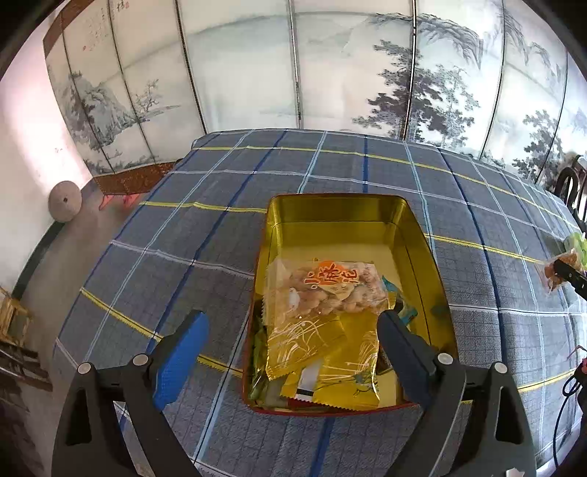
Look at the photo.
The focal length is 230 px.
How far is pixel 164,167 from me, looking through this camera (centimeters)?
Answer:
Pixel 164,167 sits about 126.5 cm away.
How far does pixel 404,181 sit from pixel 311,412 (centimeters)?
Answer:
Approximately 38.8 cm.
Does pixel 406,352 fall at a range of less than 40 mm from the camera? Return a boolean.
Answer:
False
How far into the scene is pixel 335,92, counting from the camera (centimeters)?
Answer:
It's roughly 79.8 cm from the lens.
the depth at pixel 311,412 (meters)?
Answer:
Roughly 0.131 m.
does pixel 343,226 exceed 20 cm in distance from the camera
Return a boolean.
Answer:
True
